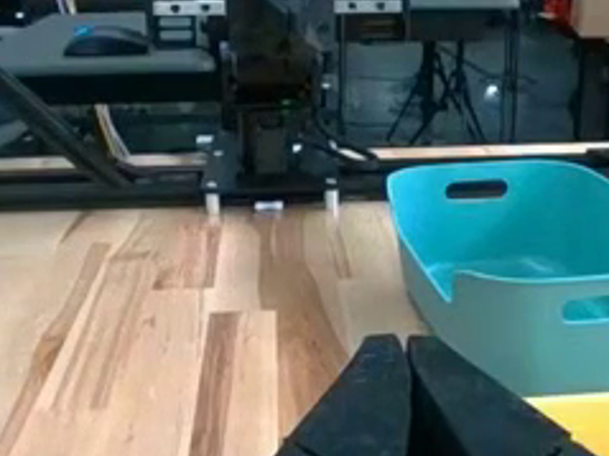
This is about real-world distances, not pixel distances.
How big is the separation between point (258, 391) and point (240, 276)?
0.16 metres

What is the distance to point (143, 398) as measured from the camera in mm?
455

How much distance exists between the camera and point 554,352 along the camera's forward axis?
41.5 centimetres

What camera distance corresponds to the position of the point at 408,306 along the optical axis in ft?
1.83

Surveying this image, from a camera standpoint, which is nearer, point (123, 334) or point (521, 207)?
point (123, 334)

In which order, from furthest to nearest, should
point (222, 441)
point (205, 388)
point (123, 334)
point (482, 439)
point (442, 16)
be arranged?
point (442, 16), point (123, 334), point (205, 388), point (222, 441), point (482, 439)

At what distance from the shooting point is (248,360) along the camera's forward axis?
49.2cm

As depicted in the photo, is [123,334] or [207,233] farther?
[207,233]

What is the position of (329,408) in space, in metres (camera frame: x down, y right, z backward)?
(0.018, 0.003, -0.081)

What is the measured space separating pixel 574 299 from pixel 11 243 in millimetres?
464

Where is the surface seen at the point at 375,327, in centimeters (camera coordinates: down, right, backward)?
(6.4, 4.7, -53.1)

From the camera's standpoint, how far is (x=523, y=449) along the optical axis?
71 mm

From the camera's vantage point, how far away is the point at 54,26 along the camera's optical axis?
4.737 ft

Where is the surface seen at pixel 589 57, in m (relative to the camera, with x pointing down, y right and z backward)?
(-0.546, 0.916, -2.598)

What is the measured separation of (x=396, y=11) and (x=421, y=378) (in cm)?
61.1

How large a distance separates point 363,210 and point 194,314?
24.2cm

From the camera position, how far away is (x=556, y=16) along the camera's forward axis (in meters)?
2.71

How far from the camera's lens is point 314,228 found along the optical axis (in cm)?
70.5

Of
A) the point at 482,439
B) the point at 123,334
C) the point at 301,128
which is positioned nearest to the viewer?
the point at 482,439

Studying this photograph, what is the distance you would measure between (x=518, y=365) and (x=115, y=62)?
2.805 ft

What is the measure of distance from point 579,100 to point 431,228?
2321 millimetres

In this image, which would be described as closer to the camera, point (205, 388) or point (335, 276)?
point (205, 388)

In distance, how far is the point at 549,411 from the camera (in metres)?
0.35
